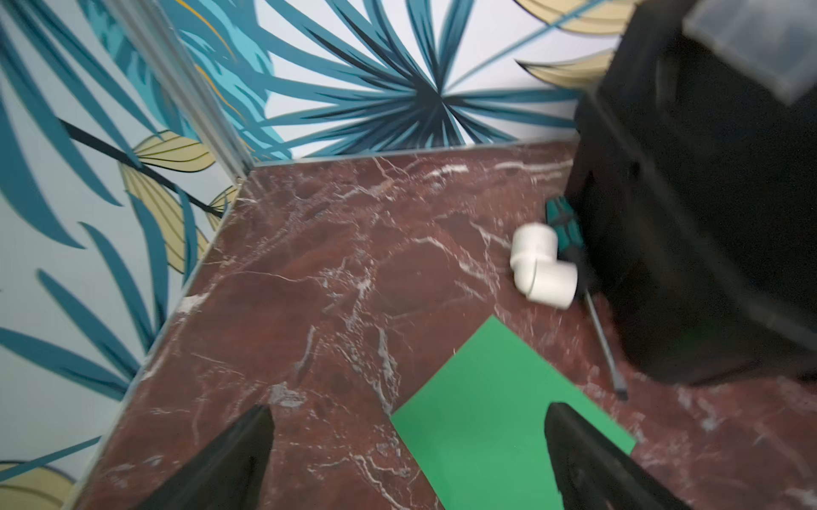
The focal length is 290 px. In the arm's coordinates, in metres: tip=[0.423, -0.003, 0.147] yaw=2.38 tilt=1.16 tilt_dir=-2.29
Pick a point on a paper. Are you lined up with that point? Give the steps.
Paper: pixel (469, 426)
Going straight down, the gripper lands at: (423, 461)
Offset right in the picture ≈ 0.034 m
Offset up in the picture ≈ 0.020 m
Picture right, in the arm's axes = (cos(yaw), sin(yaw)) = (cos(2.38), sin(2.38)) = (-0.724, 0.690)
Picture up, in the arm's axes = (-sin(yaw), cos(yaw)) = (-0.690, -0.724)
Move = offset right × picture right + offset up × picture up = 0.034 × (-0.724, 0.690) + 0.020 × (-0.690, -0.724) = (-0.038, 0.009) m
Goal = tip + move = (0.423, -0.003) + (-0.038, 0.009) = (0.385, 0.006) m
Length of the move = √((-0.038)² + 0.009²) = 0.039 m
Lined up (within 0.02 m)? 0.039 ≥ 0.02, so no
